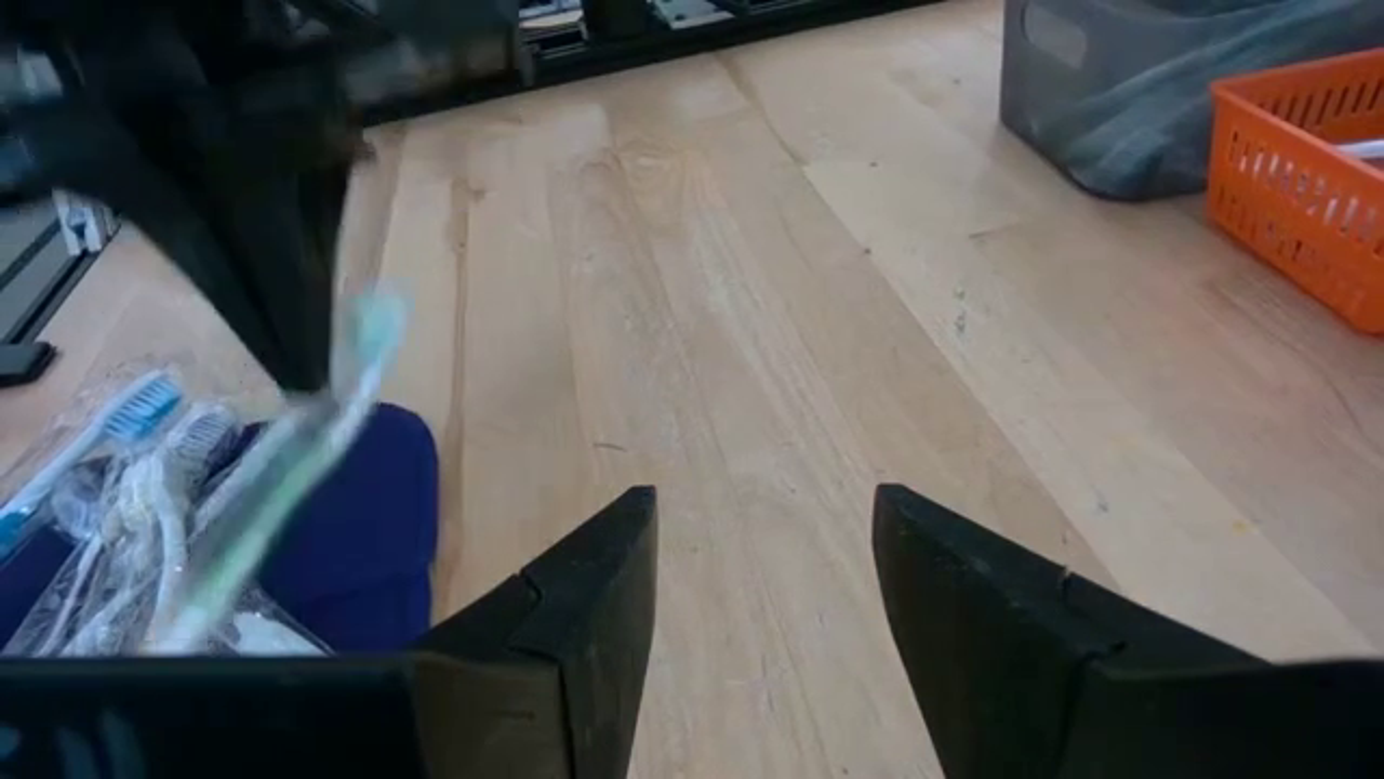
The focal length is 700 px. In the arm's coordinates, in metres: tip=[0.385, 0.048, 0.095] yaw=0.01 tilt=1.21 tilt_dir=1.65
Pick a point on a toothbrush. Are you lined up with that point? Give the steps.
Toothbrush: at (132, 414)
Spot straight below the gripper: (804, 758)
Gap right in the image ≈ -0.235 m
Gap up in the image ≈ 0.119 m
Image right, in the arm's axes = (cos(yaw), sin(yaw)) = (cos(0.01), sin(0.01)) = (1.000, 0.010)
Image up, in the arm's axes = (-sin(yaw), cos(yaw)) = (-0.010, 1.000)
Move = gap right × image right + gap up × image up = -0.235 × (1.000, 0.010) + 0.119 × (-0.010, 1.000) = (-0.236, 0.117) m
Target = tip + move = (0.385, 0.048) + (-0.236, 0.117) = (0.149, 0.165) m
Distance to move = √((-0.236)² + 0.117²) = 0.263 m
Lined up (within 0.02 m)? 0.263 ≥ 0.02, so no
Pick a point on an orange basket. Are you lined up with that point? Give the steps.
Orange basket: at (1294, 195)
Spot straight below the gripper: (804, 758)
Gap right in the image ≈ 0.200 m
Gap up in the image ≈ 0.169 m
Image right, in the arm's axes = (cos(yaw), sin(yaw)) = (cos(0.01), sin(0.01)) = (1.000, 0.010)
Image up, in the arm's axes = (-sin(yaw), cos(yaw)) = (-0.010, 1.000)
Move = gap right × image right + gap up × image up = 0.200 × (1.000, 0.010) + 0.169 × (-0.010, 1.000) = (0.198, 0.171) m
Target = tip + move = (0.385, 0.048) + (0.198, 0.171) = (0.583, 0.219) m
Distance to move = √(0.198² + 0.171²) = 0.262 m
Lined up (within 0.02 m)? 0.262 ≥ 0.02, so no
